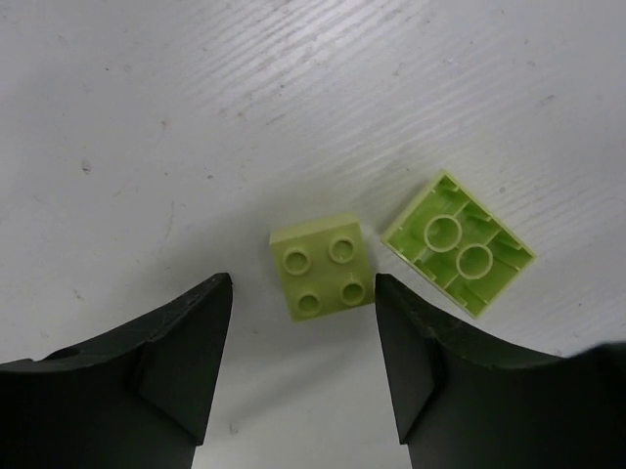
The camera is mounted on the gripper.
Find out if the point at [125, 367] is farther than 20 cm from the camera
no
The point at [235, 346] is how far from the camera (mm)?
about 158 mm
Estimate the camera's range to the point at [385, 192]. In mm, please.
about 146 mm
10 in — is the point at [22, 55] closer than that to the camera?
yes
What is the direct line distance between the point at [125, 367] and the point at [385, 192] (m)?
about 0.106 m
